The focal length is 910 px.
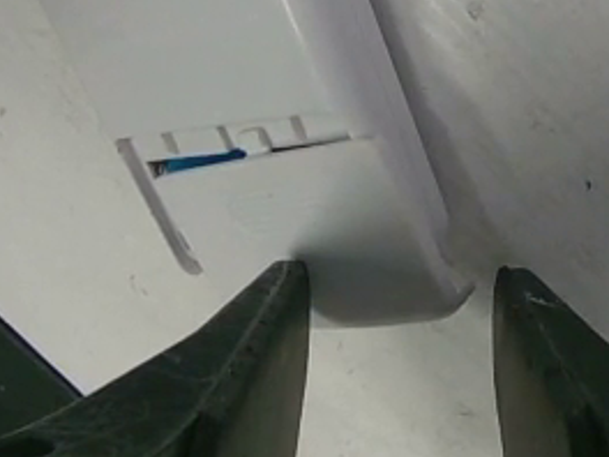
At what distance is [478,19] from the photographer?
0.13 m

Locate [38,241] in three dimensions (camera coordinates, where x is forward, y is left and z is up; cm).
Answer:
(22.5, 6.2, -0.3)

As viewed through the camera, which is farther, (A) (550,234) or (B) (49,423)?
(A) (550,234)

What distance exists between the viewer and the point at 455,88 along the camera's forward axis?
0.14 metres

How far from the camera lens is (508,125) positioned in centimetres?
13.4

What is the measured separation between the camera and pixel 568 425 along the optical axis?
0.266ft

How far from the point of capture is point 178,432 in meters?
0.08

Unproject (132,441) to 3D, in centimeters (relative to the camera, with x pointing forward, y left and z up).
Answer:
(8.1, 1.4, -1.8)

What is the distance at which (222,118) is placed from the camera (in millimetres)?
140

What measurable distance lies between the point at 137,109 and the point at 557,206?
0.225 feet

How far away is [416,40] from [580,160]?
1.20 inches

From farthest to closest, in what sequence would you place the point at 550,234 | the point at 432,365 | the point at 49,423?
the point at 432,365 > the point at 550,234 > the point at 49,423

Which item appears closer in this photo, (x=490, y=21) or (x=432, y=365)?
(x=490, y=21)

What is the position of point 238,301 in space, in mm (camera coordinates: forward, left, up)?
(127, 9, -10)

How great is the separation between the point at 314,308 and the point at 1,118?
9.1 cm

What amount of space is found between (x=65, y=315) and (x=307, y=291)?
107 millimetres

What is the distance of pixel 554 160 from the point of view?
0.13 m

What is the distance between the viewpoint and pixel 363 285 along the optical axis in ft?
0.48

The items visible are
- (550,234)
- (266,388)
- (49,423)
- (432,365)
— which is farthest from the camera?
(432,365)

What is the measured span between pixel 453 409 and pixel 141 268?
3.00 inches

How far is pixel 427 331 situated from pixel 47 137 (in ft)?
0.30

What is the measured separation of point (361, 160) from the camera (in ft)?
0.43
